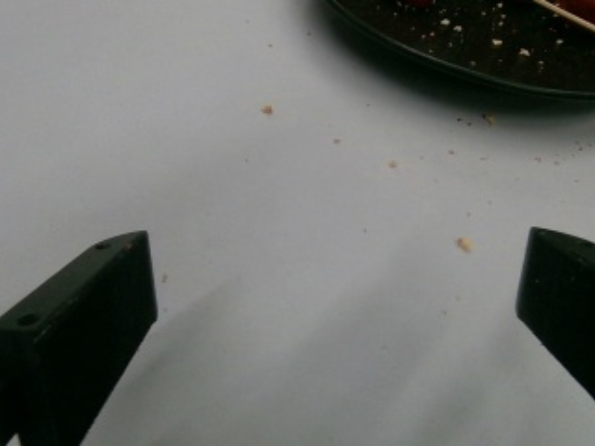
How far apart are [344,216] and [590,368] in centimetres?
8.2

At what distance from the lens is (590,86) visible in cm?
16.4

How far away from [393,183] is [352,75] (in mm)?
65

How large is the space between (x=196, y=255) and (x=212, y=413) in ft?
0.155

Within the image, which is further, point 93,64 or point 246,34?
point 246,34

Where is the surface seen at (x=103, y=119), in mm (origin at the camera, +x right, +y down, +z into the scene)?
(-77, -41, 158)

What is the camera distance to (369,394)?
108 millimetres

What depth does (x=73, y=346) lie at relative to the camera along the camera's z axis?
6.2 cm

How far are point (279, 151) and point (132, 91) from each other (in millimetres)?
69

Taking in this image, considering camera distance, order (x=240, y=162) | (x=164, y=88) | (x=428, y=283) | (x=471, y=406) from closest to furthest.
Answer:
1. (x=471, y=406)
2. (x=428, y=283)
3. (x=240, y=162)
4. (x=164, y=88)

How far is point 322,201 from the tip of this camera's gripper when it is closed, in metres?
0.034

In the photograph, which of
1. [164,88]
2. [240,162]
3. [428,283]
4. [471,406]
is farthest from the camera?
[164,88]

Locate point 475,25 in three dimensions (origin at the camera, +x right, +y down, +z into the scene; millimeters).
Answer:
(90, -101, 205)

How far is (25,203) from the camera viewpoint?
0.133m

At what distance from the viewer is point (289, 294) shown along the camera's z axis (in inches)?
4.83

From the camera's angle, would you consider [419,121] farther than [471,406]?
Yes

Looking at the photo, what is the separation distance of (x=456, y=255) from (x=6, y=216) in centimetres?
14.9

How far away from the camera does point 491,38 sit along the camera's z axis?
199mm

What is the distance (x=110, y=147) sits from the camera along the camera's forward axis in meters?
0.150

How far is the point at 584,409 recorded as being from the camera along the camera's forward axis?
0.110 m

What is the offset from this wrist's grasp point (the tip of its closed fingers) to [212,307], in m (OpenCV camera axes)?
(-0.034, 0.017, 0.005)

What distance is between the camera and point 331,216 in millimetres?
141

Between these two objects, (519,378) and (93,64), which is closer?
(519,378)

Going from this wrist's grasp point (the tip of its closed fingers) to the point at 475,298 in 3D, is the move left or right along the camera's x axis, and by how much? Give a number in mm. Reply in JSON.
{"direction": "right", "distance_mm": 47}

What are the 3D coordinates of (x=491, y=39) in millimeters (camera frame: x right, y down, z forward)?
(95, -90, 197)

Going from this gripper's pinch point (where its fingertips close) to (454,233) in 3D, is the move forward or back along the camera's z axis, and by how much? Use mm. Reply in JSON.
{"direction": "forward", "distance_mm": 27}
